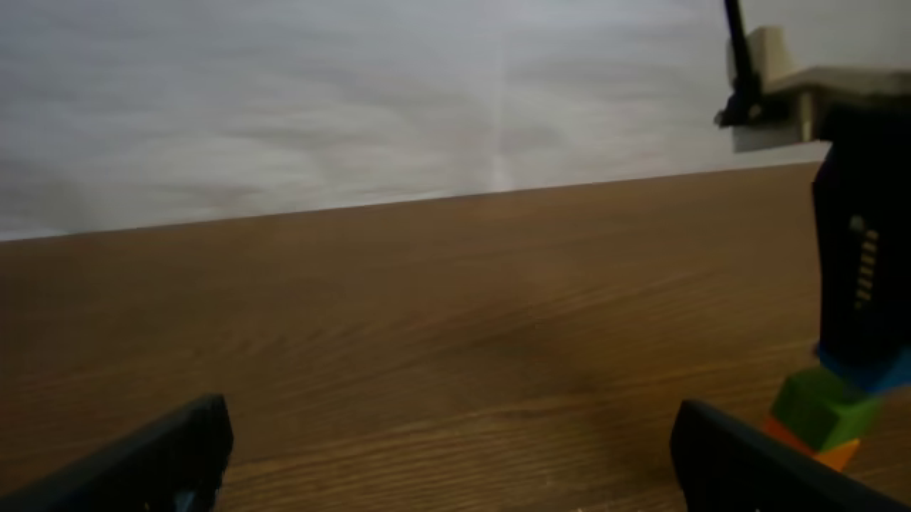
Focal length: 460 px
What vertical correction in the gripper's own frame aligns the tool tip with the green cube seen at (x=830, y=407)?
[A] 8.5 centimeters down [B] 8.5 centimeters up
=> [A] 8.5 centimeters down
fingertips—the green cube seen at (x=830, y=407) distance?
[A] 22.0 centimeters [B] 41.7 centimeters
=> [A] 22.0 centimeters
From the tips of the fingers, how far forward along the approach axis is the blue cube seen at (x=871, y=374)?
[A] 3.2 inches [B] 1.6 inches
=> [A] 3.2 inches
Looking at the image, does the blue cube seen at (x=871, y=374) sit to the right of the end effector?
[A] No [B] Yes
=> [B] Yes
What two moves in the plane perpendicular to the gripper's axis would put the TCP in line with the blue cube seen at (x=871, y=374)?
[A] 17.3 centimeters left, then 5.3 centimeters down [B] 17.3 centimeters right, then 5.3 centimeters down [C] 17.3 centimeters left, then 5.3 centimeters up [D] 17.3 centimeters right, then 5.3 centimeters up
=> [B] 17.3 centimeters right, then 5.3 centimeters down
